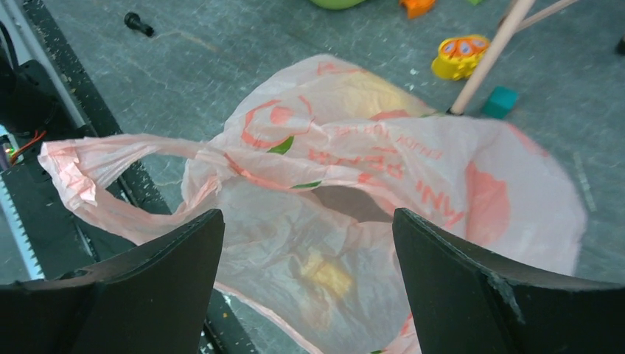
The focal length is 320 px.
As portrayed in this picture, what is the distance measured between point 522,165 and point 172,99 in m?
0.410

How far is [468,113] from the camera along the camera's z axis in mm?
391

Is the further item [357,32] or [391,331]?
[357,32]

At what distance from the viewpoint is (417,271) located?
11.7 centimetres

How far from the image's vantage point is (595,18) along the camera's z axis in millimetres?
429

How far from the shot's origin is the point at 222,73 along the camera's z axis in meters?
0.438

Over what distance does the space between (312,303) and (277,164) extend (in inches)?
5.35

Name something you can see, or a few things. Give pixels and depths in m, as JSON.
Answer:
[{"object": "yellow fake fruit", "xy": [328, 274], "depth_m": 0.308}]

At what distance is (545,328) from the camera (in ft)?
0.181

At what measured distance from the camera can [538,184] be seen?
24.2 cm

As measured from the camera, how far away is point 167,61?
1.483 ft

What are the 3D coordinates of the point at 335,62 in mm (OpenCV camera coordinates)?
(28, -132, 362)

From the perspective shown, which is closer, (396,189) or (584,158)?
(396,189)

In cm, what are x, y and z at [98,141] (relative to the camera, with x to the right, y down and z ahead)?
(-12.5, -2.1, 18.6)

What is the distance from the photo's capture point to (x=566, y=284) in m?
0.061

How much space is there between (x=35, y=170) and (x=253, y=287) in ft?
1.068

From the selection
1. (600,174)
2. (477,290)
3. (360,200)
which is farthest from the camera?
(600,174)

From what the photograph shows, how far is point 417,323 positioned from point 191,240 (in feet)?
0.289
